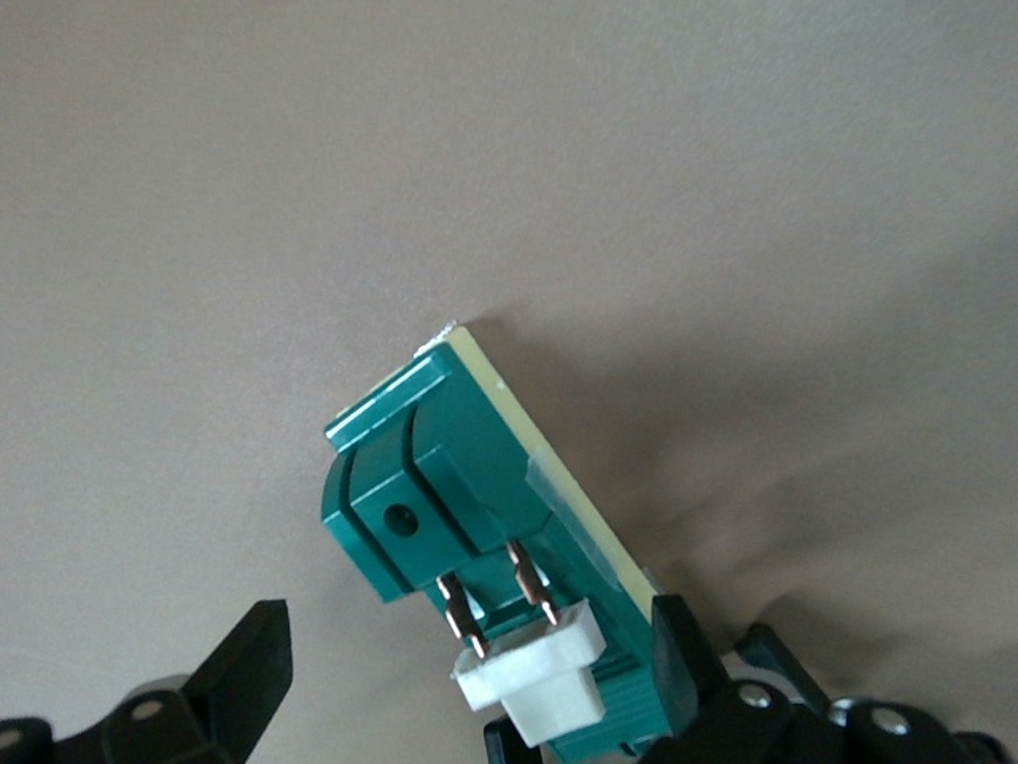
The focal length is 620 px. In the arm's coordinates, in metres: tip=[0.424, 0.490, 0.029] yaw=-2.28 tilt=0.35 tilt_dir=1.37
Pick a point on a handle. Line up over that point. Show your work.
Handle: at (541, 678)
Spot straight below the gripper: (472, 608)
Offset right in the image ≈ 0.021 m
Offset up in the image ≈ -0.008 m
Image right, in the arm's axes = (cos(yaw), sin(yaw)) = (cos(-2.28), sin(-2.28)) = (-0.651, -0.759)
Image up, in the arm's axes = (-sin(yaw), cos(yaw)) = (0.759, -0.651)
Move = offset right × image right + offset up × image up = 0.021 × (-0.651, -0.759) + (-0.008) × (0.759, -0.651) = (-0.020, -0.011) m
Target = tip + move = (0.424, 0.490) + (-0.020, -0.011) = (0.404, 0.479) m
Length of the move = √((-0.020)² + (-0.011)²) = 0.023 m
Lined up to begin with (within 0.02 m)? 0.023 ≥ 0.02, so no
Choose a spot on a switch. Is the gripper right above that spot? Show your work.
Switch: at (431, 478)
Spot straight below the gripper: (472, 608)
Offset right in the image ≈ -0.003 m
Offset up in the image ≈ 0.045 m
Image right, in the arm's axes = (cos(yaw), sin(yaw)) = (cos(-2.28), sin(-2.28)) = (-0.651, -0.759)
Image up, in the arm's axes = (-sin(yaw), cos(yaw)) = (0.759, -0.651)
Move = offset right × image right + offset up × image up = -0.003 × (-0.651, -0.759) + 0.045 × (0.759, -0.651) = (0.036, -0.027) m
Target = tip + move = (0.424, 0.490) + (0.036, -0.027) = (0.460, 0.463) m
Length of the move = √(0.036² + (-0.027)²) = 0.045 m
Lined up (within 0.02 m)? 0.045 ≥ 0.02, so no
